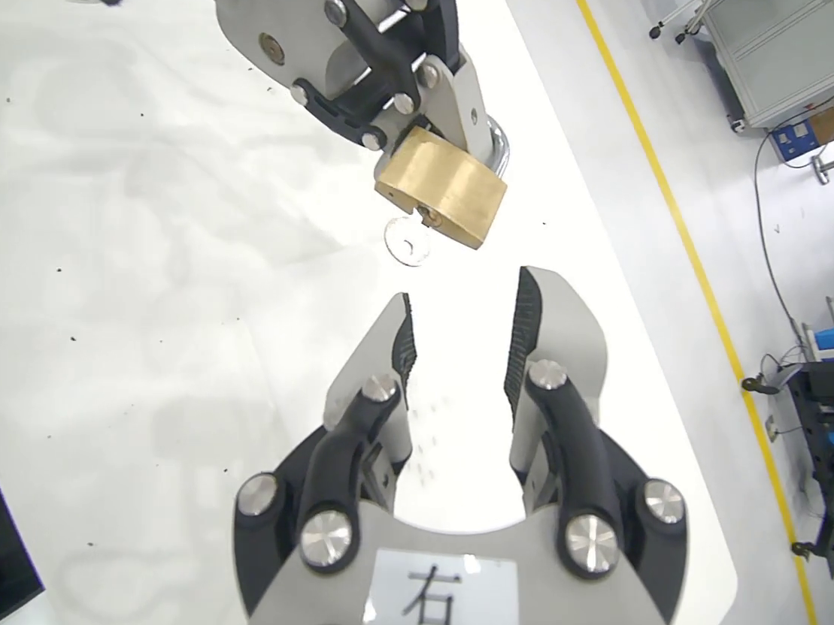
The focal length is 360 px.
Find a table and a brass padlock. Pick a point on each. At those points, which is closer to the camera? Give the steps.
Table: at (148, 233), depth ~ 25.4 cm
Brass padlock: at (441, 186), depth ~ 13.2 cm
Depths: 13.2 < 25.4
Answer: brass padlock
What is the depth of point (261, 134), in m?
0.302
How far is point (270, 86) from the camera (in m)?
0.313
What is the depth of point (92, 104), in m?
0.251
